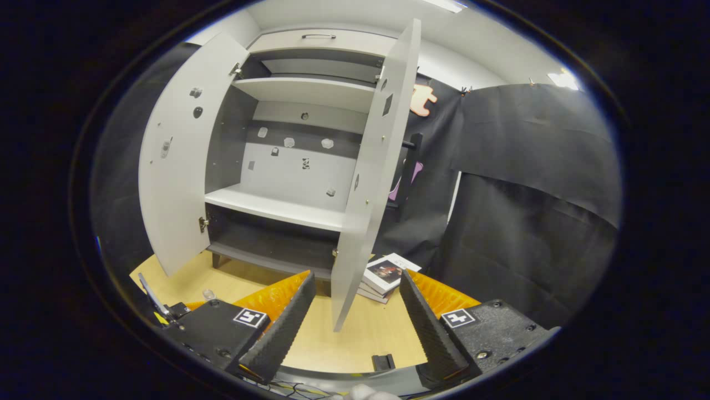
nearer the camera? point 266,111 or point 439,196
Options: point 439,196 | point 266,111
point 266,111
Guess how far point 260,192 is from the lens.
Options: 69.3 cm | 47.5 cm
69.3 cm
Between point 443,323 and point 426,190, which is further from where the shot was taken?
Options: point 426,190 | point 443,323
point 426,190
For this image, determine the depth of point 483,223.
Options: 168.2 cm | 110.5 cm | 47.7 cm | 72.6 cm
72.6 cm
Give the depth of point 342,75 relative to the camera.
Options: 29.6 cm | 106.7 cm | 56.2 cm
56.2 cm
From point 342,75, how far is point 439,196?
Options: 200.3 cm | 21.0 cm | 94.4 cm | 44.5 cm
94.4 cm
